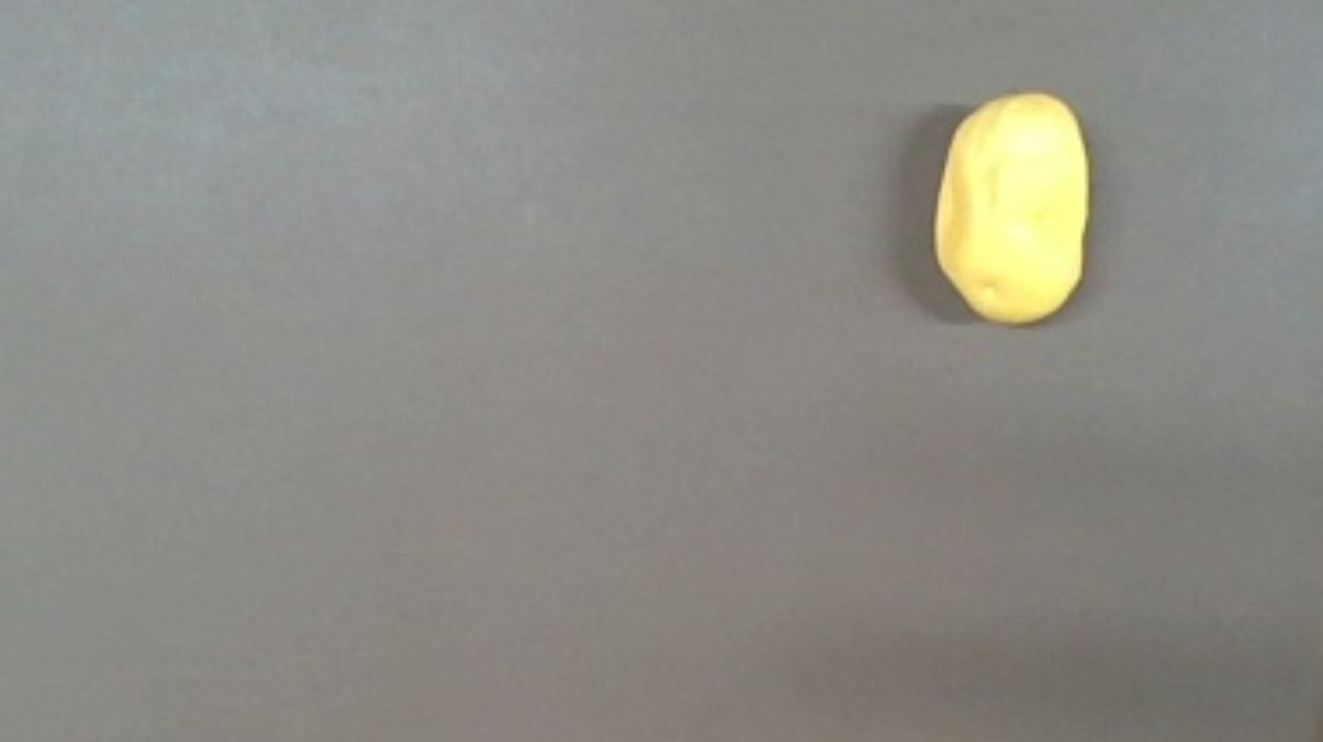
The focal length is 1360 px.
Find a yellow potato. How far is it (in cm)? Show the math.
Pixel: (1016, 183)
Edges: (1011, 96), (1011, 323)
Apparent span = 323 − 96 = 227 px
Actual span ≈ 8.7 cm
Depth = focal length × actual span / apparent span = 1360 × 8.7 / 227 = 52.1 cm
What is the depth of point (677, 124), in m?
0.56
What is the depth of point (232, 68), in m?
0.56
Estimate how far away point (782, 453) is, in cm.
58.7
